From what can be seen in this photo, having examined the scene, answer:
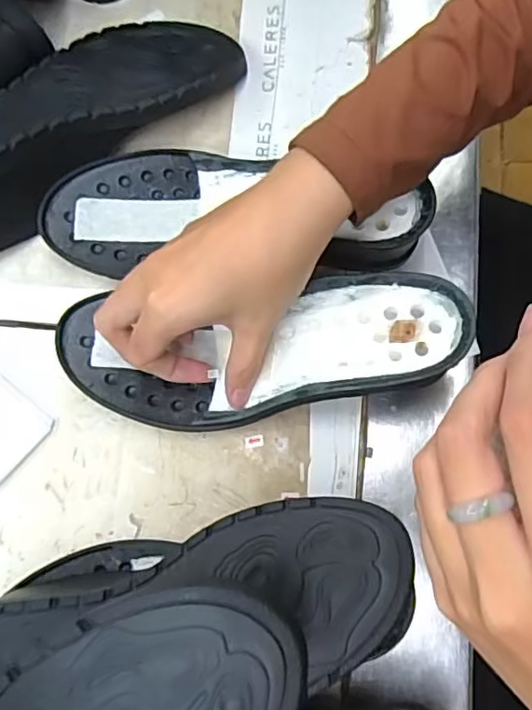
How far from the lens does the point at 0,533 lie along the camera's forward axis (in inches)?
15.45

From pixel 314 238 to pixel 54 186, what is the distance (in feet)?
0.70

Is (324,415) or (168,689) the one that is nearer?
(168,689)

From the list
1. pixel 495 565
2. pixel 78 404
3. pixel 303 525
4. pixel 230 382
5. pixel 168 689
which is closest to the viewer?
pixel 495 565

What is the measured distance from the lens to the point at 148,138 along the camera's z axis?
0.46 meters

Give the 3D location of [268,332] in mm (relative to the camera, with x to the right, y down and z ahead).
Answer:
(4, -12, 333)

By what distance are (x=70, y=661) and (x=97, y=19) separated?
0.46 m

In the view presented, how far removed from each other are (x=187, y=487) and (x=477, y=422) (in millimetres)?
239

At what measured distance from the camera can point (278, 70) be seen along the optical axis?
1.492 ft

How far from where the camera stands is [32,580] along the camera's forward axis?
368 millimetres

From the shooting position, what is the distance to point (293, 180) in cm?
29.4

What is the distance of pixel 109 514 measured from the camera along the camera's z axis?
1.268ft

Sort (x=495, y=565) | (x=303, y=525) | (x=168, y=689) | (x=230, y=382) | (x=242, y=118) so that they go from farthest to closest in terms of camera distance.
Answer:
(x=242, y=118), (x=230, y=382), (x=303, y=525), (x=168, y=689), (x=495, y=565)

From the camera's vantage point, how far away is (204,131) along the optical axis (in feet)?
1.48

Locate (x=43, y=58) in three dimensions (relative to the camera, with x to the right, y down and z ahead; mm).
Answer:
(-148, -202, 448)

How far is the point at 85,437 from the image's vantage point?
1.317 feet

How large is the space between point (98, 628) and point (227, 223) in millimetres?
190

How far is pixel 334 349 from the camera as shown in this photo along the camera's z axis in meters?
0.36

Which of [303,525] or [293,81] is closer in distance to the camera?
[303,525]

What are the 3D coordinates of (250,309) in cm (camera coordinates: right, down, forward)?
(-0.6, -2.3, 32.0)

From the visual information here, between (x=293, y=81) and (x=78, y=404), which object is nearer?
(x=78, y=404)

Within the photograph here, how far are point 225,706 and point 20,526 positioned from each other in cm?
23.1

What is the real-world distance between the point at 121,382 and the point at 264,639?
0.22 m
